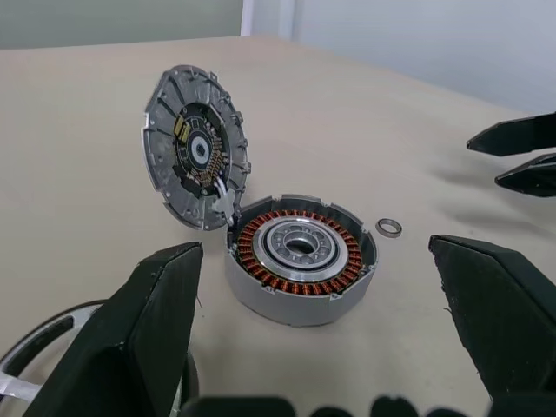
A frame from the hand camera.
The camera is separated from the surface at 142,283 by 7.1 cm.
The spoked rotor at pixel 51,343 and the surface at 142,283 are 10.8 cm apart.
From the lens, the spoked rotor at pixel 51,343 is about 14.4 cm away.
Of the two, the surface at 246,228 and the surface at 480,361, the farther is the surface at 246,228.
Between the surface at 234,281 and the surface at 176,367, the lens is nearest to the surface at 176,367.
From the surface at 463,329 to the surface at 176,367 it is 7.1 cm.
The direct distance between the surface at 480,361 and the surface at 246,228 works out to 14.2 cm.
